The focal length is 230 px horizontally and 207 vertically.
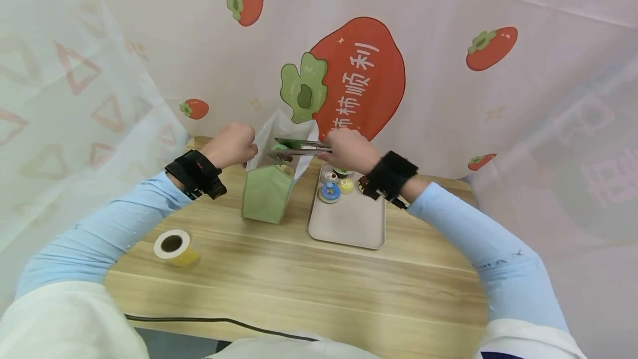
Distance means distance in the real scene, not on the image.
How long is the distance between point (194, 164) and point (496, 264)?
16.68 inches

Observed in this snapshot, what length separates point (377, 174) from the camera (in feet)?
1.12

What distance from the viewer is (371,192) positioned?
1.251ft

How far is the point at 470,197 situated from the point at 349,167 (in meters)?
0.66

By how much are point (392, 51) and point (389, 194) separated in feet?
1.12

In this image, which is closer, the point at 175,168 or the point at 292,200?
the point at 175,168

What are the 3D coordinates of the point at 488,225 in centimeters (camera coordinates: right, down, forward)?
(20.8, 6.5, 29.9)

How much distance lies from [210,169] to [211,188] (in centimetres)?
4.0

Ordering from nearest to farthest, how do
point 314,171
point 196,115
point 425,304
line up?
point 425,304
point 196,115
point 314,171

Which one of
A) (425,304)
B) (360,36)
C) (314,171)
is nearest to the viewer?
(360,36)

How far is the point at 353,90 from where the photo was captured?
60.0 cm

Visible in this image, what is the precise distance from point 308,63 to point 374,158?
317mm

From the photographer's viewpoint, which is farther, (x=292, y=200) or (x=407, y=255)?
(x=292, y=200)

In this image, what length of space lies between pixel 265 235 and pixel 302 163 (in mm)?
268

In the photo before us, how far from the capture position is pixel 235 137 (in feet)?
1.28

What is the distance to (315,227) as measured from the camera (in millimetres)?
664

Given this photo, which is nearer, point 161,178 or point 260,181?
point 161,178

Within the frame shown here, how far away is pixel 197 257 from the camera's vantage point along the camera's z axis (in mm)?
580

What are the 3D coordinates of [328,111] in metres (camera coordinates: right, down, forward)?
(0.009, -0.210, 0.652)

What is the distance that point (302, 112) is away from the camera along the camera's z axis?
0.64m

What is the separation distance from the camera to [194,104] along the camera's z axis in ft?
2.03

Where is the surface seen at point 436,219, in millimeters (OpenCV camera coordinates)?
(150, 61, 317)

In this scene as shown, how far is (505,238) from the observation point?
292 millimetres
